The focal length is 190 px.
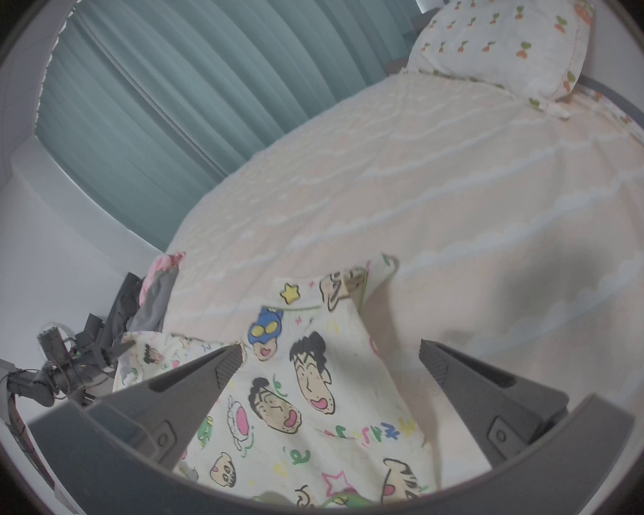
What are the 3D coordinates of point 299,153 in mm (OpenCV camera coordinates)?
(-67, -305, 507)

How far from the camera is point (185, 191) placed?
1.408 meters

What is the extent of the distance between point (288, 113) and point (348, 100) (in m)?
0.533

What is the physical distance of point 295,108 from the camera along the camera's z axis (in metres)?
0.971

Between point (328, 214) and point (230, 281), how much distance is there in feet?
0.655

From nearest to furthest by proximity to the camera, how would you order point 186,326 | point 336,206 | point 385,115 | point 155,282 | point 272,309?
point 272,309, point 336,206, point 186,326, point 385,115, point 155,282

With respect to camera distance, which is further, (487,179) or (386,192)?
(386,192)

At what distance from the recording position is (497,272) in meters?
0.109

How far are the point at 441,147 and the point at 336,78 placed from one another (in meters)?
1.087

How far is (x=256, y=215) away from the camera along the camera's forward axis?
1.320 feet

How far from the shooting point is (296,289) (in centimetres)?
20.1

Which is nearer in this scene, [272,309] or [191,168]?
[272,309]

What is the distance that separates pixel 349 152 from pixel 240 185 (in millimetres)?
537

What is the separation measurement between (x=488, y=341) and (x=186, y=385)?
16.1cm

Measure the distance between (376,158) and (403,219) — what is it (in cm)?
14.2

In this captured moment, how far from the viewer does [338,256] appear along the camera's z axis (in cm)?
20.3

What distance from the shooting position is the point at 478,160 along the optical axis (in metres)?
0.162

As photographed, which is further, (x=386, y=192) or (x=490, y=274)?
(x=386, y=192)

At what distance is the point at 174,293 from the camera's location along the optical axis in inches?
18.73

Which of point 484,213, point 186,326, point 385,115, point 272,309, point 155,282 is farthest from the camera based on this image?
point 155,282

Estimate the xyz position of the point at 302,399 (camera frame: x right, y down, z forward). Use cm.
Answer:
(-1.6, 11.2, 12.8)

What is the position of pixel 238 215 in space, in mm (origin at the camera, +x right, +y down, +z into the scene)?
(-233, -115, 491)

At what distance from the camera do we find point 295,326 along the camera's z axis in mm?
174
